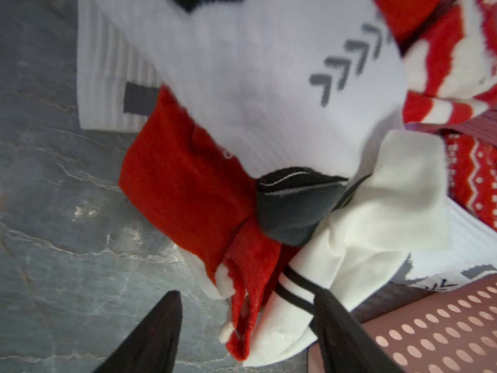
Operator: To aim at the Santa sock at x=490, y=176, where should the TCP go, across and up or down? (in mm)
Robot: 172 right; 26 up
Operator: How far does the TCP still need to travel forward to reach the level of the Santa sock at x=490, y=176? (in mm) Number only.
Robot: 70
